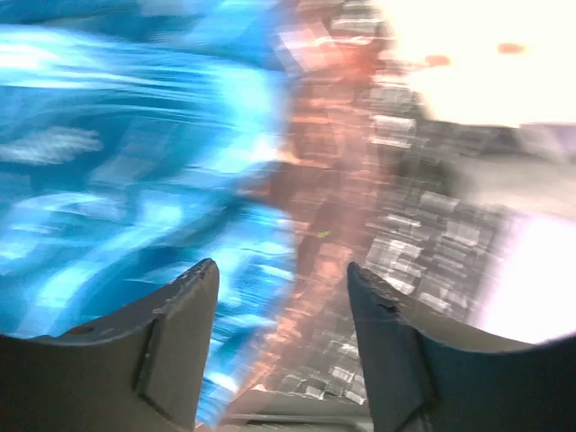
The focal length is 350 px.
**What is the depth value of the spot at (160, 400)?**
8.3 centimetres

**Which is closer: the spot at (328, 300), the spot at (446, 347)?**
the spot at (446, 347)

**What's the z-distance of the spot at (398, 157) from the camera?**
50.0 centimetres

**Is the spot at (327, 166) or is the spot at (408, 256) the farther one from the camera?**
the spot at (408, 256)

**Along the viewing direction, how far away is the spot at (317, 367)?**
48.2 centimetres

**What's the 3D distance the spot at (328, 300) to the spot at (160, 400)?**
39.8 centimetres

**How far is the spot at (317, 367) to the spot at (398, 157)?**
31.5 centimetres

